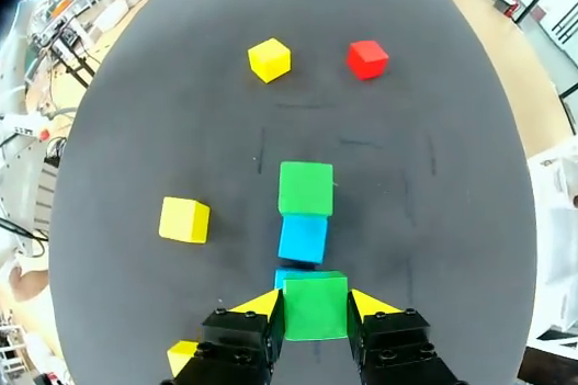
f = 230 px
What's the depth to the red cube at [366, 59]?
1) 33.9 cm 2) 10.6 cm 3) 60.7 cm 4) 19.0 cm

4

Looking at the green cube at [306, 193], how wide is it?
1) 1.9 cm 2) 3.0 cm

2

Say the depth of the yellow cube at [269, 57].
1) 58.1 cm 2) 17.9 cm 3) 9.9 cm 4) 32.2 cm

2

